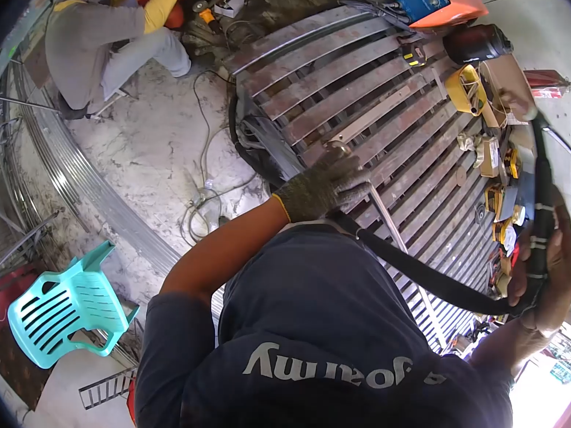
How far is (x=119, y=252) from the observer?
1.245 m

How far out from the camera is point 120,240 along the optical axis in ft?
4.131

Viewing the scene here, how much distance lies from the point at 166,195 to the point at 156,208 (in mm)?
106

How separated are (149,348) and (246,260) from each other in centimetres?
24.1

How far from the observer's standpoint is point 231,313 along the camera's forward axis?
37.1 cm

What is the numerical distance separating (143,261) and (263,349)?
1.499m

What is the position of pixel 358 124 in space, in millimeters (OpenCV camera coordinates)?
(187, -235, 537)

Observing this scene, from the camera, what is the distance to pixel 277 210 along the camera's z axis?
446mm

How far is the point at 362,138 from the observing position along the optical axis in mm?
550

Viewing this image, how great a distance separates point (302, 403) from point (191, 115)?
140.8 centimetres

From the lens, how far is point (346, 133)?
536 mm

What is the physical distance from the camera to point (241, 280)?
39.2cm

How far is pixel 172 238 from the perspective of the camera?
134.0 centimetres

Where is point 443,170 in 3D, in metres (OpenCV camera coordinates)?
(0.551, -0.160, 0.643)

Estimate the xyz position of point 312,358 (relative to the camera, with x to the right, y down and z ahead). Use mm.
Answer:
(30, 169, 224)

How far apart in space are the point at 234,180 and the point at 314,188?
102.1 centimetres

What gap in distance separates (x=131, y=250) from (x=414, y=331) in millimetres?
1651

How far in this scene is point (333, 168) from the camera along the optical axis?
419 mm
